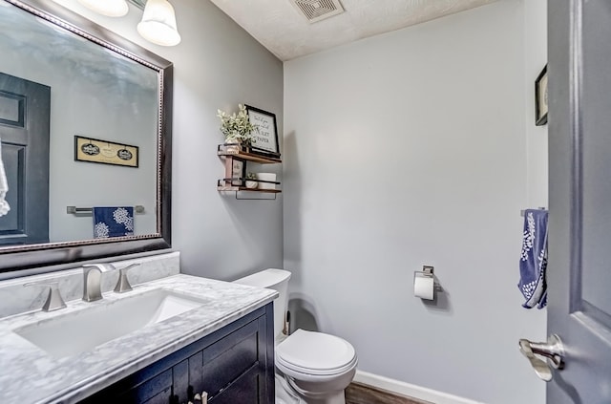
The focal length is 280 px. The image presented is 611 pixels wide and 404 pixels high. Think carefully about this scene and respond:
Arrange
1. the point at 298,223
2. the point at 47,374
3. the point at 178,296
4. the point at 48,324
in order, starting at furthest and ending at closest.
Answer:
the point at 298,223, the point at 178,296, the point at 48,324, the point at 47,374

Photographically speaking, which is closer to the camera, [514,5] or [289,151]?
[514,5]

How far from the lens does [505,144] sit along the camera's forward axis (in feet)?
5.07

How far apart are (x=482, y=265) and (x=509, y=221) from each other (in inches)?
11.3

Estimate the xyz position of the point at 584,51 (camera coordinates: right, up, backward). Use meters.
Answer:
(0.49, 0.27, -0.49)

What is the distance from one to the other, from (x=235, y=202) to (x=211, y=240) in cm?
29

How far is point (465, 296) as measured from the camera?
163 centimetres

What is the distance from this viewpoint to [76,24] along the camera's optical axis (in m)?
1.01

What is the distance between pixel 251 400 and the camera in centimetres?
94

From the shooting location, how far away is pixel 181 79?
4.60ft

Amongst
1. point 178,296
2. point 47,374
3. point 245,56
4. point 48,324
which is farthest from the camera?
point 245,56

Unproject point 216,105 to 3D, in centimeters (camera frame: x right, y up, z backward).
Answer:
(-51, 56, -160)

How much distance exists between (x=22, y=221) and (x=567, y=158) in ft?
4.81

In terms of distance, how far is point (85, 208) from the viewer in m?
1.04

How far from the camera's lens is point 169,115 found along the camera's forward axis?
1.34m

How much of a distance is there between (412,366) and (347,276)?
673mm

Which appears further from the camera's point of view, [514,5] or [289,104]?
[289,104]

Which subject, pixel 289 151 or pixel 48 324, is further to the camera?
pixel 289 151

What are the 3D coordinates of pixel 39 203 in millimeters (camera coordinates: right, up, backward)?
(-888, -6, -926)

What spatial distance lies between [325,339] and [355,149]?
4.10 ft

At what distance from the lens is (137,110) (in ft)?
4.01

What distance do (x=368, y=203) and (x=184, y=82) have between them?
4.30 ft

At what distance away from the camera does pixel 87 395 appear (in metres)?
0.53
